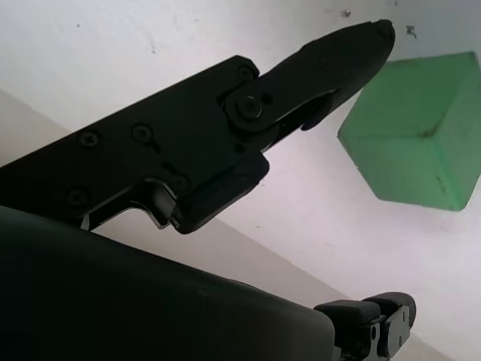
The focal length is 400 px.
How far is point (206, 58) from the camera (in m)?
0.26
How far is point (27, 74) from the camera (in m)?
0.48
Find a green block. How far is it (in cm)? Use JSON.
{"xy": [416, 133], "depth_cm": 15.3}
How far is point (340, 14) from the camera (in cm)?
18.3
